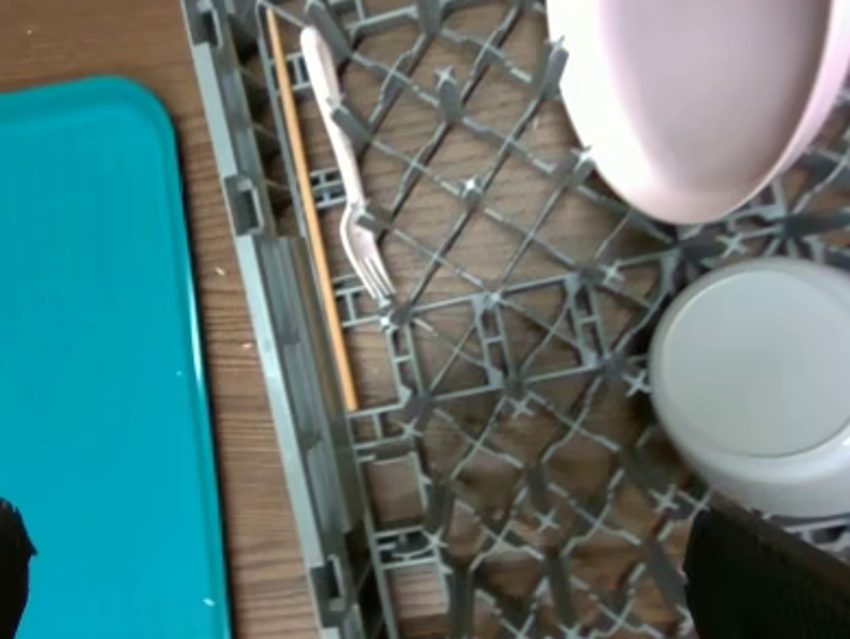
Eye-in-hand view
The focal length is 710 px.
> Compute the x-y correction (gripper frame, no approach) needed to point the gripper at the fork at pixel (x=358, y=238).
1 millimeter to the left and 79 millimeters down
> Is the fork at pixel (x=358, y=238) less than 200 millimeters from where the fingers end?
no
